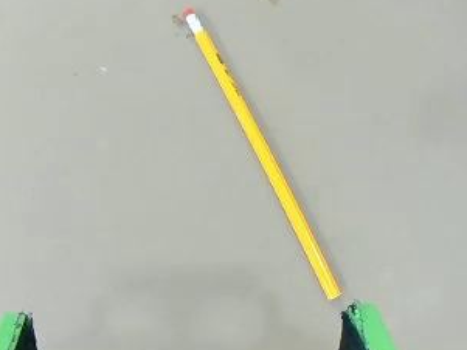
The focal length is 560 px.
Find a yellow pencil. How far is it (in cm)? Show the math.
Position in the image: (204, 39)
Endpoints: (190, 9), (335, 296)
Size in pixels = sqrt((335 - 190)^2 + (296 - 9)^2) = 322 px
True size ≈ 18.4 cm
Depth = focal length * true size / size in pixels = 560 * 18.4 / 322 = 32.0 cm
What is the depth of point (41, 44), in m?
0.35
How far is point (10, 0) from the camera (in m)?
0.36
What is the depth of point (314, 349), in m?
0.29
